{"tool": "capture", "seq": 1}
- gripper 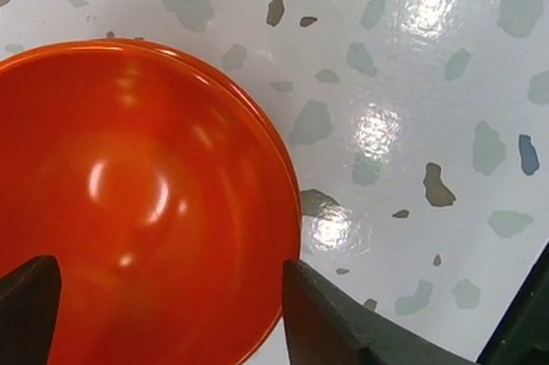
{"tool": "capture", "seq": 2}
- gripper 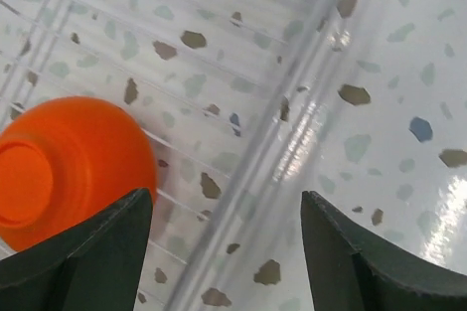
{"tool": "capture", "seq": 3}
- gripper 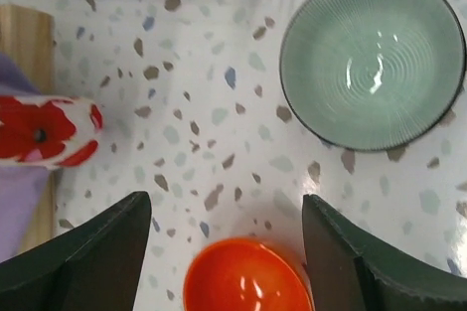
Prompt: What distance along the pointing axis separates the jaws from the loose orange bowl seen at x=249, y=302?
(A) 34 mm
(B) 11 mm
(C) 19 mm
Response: (A)

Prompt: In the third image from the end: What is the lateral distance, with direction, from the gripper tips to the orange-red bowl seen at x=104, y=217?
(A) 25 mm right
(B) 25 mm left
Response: (B)

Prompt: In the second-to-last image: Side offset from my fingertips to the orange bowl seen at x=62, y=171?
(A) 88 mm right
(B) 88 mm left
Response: (B)

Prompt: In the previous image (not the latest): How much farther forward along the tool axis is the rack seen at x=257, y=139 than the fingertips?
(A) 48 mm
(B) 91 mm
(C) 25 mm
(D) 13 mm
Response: (B)

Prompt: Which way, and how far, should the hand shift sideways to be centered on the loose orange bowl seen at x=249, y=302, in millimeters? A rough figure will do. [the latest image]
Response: 11 mm right

